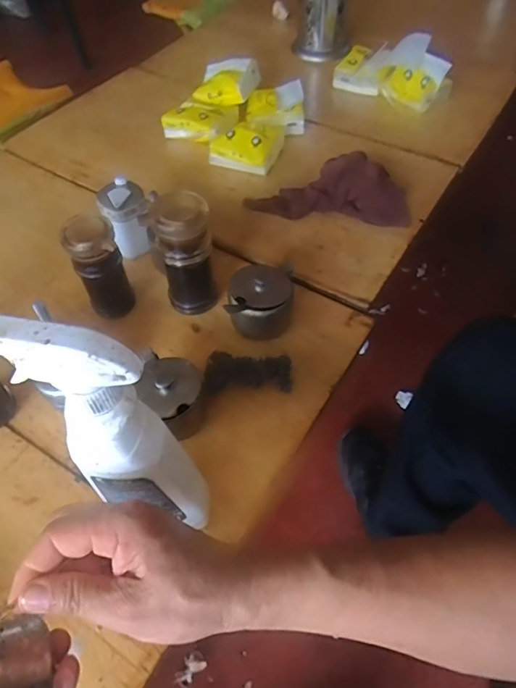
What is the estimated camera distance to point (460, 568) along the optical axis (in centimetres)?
29.7

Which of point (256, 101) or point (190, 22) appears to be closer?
point (256, 101)

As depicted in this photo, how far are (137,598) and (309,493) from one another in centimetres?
69.7

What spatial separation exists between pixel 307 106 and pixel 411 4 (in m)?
0.415

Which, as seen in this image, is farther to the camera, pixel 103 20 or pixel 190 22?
pixel 103 20

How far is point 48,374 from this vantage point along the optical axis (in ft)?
0.820

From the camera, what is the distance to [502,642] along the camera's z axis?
28.6cm

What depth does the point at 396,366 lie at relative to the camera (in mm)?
1091

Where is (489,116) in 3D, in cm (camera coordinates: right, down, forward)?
(39.4, -38.8, 81.1)

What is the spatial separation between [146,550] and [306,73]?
97.9 centimetres

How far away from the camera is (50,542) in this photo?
0.270 metres

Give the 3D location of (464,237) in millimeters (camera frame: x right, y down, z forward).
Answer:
(543, -279, 1250)

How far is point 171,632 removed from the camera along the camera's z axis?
0.849 ft

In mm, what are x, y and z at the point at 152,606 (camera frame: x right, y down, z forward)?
(-57, 142, 258)

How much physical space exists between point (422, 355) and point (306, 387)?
67.2cm

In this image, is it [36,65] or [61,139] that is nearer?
[61,139]

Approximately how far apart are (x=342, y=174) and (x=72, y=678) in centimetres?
59.3

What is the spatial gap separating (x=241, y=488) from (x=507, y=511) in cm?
28.6

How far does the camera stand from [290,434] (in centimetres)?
49.6

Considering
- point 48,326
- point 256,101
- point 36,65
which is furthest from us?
point 36,65

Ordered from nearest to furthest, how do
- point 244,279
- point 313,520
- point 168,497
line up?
1. point 168,497
2. point 244,279
3. point 313,520

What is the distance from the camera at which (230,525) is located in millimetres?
458

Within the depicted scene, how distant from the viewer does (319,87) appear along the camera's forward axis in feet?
3.223
